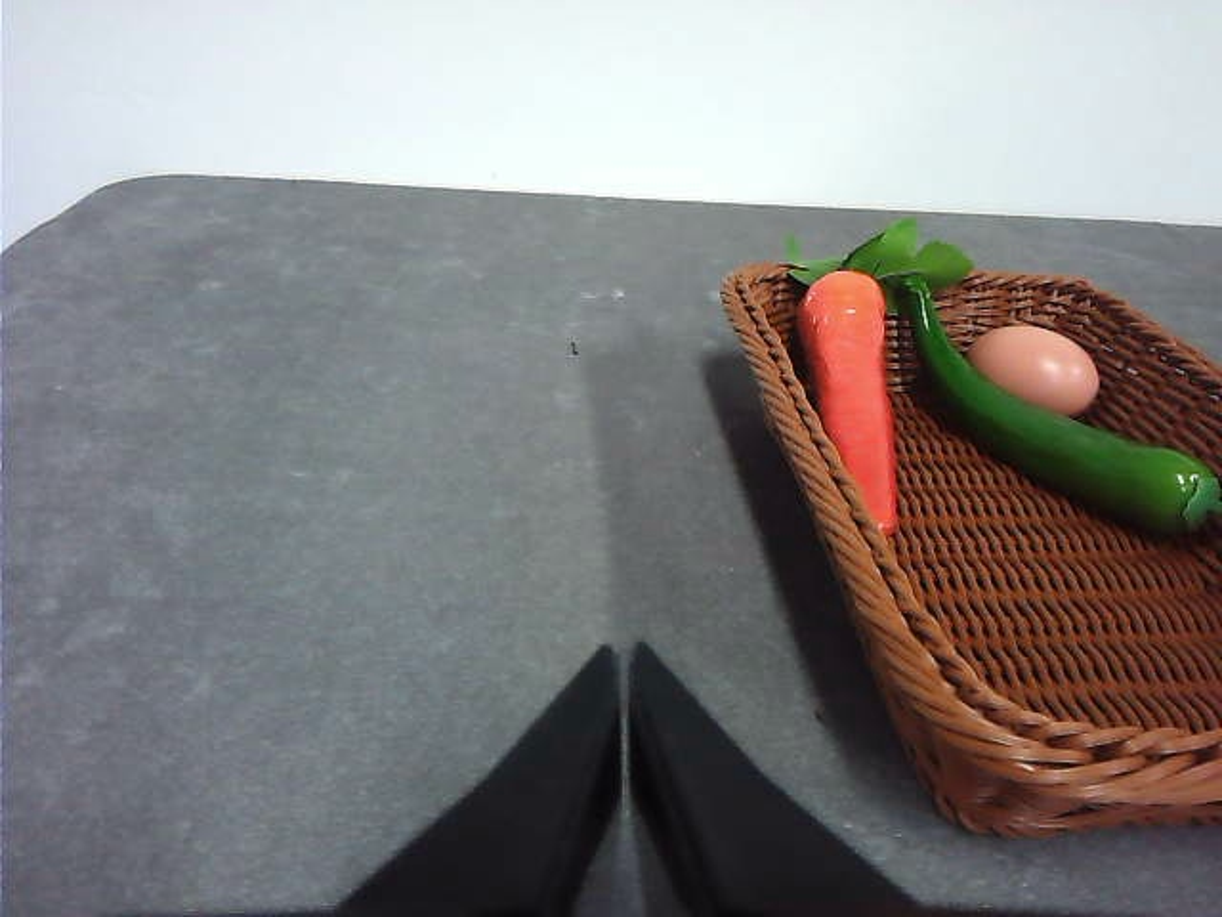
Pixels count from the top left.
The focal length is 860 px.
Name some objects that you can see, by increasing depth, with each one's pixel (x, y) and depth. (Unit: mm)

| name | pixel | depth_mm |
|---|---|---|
| brown wicker basket | [1043, 663] | 279 |
| green cucumber | [1150, 488] | 324 |
| red carrot | [842, 314] | 378 |
| brown egg | [1039, 365] | 391 |

